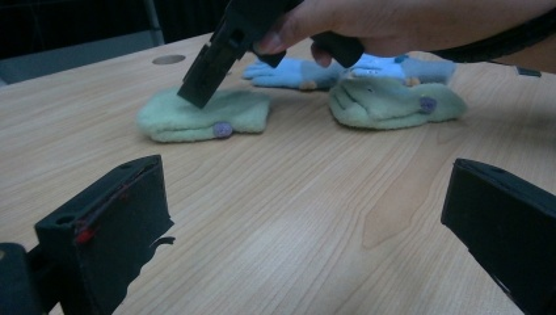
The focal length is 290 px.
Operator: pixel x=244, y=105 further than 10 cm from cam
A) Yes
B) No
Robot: A) Yes
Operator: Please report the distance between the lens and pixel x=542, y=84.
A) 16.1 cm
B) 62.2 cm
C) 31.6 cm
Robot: C) 31.6 cm
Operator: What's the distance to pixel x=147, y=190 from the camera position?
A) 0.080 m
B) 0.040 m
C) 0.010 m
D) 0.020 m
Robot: A) 0.080 m
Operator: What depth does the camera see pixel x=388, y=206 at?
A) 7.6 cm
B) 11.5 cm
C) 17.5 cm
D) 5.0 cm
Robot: C) 17.5 cm
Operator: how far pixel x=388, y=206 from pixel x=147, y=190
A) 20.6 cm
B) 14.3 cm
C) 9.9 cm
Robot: B) 14.3 cm
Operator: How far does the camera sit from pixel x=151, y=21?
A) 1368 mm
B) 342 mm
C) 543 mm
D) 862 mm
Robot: A) 1368 mm
